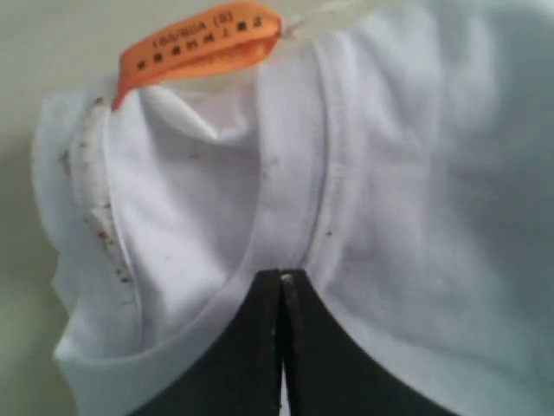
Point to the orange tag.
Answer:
(200, 44)

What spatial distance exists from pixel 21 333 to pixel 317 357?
12.2cm

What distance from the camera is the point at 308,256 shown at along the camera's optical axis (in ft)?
0.461

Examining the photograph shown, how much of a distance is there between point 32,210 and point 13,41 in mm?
70

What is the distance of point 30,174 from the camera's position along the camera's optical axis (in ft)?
0.523

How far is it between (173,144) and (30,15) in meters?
0.089

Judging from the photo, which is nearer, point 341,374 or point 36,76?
point 341,374

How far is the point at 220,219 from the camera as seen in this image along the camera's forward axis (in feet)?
0.467

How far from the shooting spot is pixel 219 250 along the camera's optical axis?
138 mm

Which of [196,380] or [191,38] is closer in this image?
[196,380]

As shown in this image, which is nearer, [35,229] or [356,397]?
[356,397]

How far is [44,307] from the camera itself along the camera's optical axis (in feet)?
0.491

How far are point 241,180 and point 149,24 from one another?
0.075m

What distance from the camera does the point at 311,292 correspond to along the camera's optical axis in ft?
0.329

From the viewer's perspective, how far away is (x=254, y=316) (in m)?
0.090

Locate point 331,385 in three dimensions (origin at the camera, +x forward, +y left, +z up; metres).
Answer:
(0.065, -0.009, -0.030)

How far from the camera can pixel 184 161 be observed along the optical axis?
0.476 ft

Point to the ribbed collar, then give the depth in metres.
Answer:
[290,199], 0.142 metres

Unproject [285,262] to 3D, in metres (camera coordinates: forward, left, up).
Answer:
(0.139, -0.003, -0.024)
